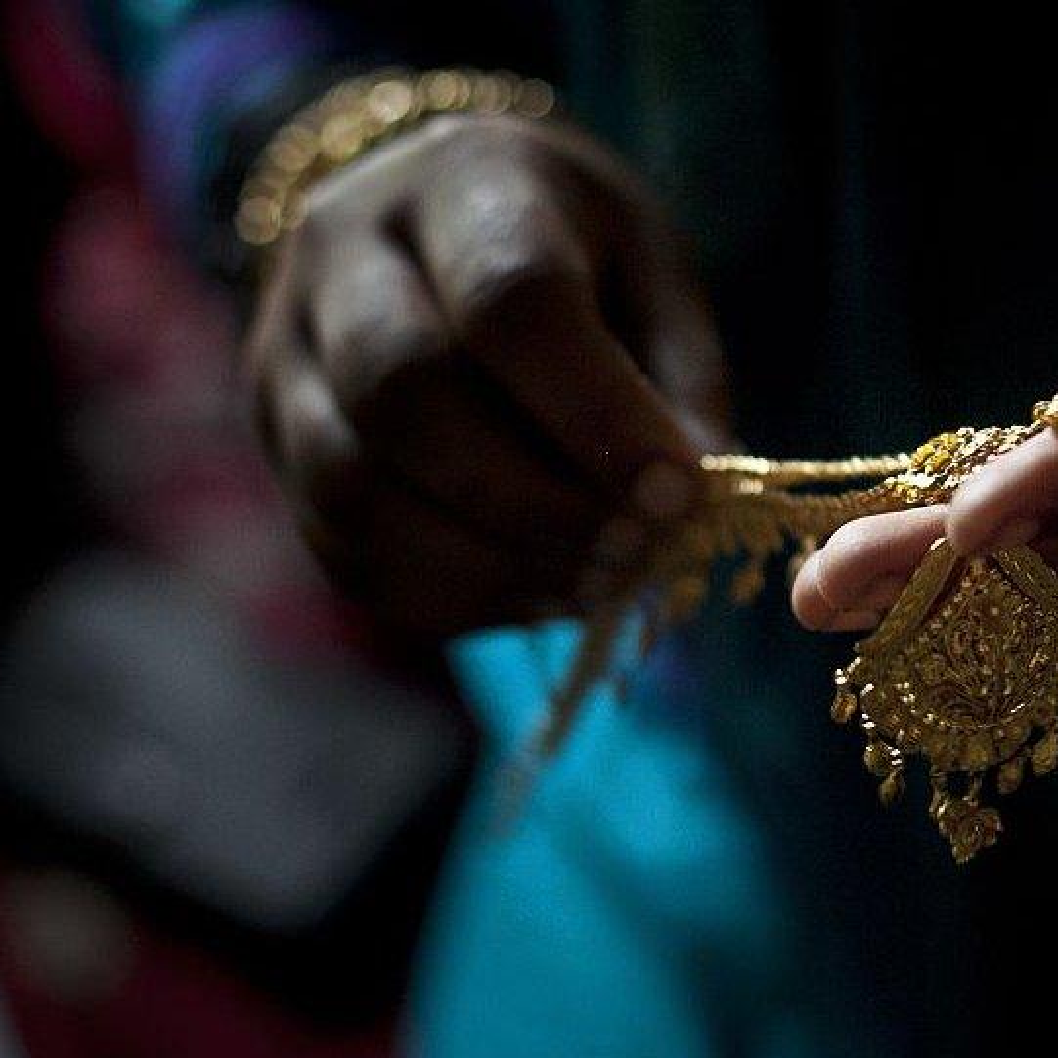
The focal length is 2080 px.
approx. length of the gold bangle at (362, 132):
0.065 m
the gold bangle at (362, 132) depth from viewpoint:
0.398 m
